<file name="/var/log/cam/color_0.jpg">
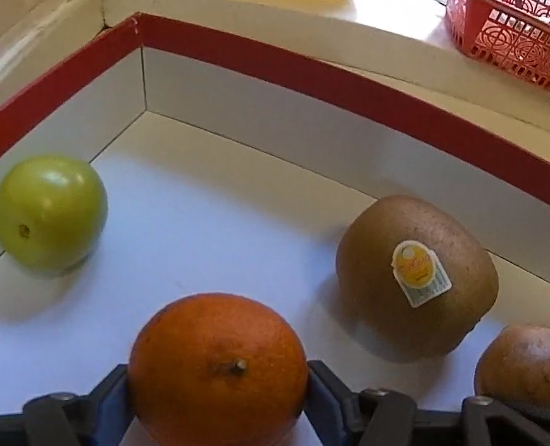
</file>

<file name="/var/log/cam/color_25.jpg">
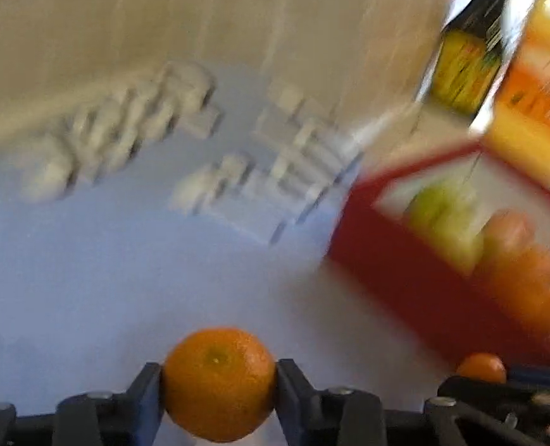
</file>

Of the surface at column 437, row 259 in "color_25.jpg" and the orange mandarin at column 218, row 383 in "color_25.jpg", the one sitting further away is the surface at column 437, row 259 in "color_25.jpg".
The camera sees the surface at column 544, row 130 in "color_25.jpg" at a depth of 51cm.
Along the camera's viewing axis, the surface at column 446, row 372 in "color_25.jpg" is 26cm out.
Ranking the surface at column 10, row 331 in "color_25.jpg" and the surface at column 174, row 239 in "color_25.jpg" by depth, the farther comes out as the surface at column 174, row 239 in "color_25.jpg".
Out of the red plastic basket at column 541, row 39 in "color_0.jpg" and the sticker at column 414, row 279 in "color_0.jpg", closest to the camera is the sticker.
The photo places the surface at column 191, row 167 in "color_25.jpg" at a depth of 35cm.
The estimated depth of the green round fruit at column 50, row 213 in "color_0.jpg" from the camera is 17cm.
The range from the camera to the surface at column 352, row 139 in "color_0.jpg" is 23cm.
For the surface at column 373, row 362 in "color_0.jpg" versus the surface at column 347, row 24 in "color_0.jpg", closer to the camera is the surface at column 373, row 362 in "color_0.jpg".
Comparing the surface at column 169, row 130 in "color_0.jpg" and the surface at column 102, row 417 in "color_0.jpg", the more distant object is the surface at column 169, row 130 in "color_0.jpg".
